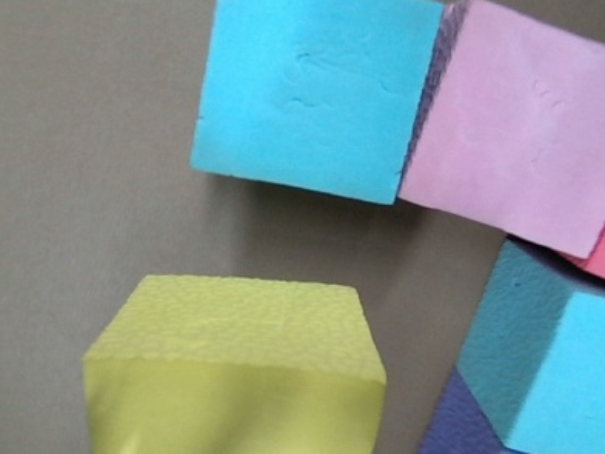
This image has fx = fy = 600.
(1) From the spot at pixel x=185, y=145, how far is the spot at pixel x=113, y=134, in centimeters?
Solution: 3 cm
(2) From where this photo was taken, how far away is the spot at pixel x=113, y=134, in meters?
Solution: 0.23 m
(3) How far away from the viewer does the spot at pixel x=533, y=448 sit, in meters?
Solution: 0.20 m
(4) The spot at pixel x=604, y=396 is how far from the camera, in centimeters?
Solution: 20 cm
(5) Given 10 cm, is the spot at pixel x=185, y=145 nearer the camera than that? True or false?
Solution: false
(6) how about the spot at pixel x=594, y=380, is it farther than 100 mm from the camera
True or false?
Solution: true
